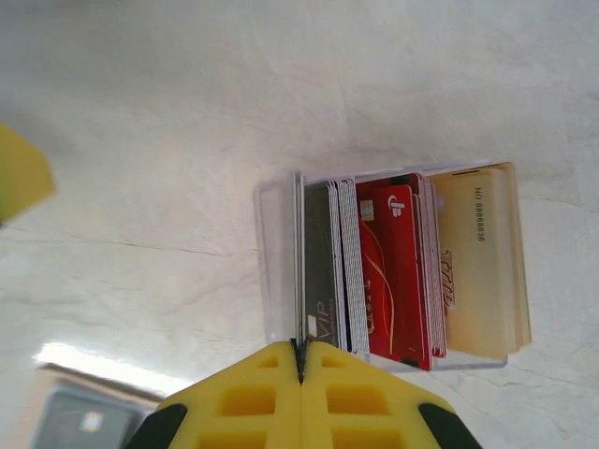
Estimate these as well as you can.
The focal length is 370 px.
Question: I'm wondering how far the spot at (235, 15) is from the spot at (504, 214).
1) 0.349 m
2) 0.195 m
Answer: 2)

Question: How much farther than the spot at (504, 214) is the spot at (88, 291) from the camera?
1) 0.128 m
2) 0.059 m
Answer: 2)

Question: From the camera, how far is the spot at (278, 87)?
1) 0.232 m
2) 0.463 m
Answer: 1)

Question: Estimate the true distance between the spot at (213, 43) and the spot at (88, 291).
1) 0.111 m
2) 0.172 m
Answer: 2)

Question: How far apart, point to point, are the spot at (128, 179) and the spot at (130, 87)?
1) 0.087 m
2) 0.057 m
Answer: 2)

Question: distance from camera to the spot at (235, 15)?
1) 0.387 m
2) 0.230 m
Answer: 2)

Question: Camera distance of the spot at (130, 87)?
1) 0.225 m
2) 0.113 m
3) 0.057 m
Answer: 1)

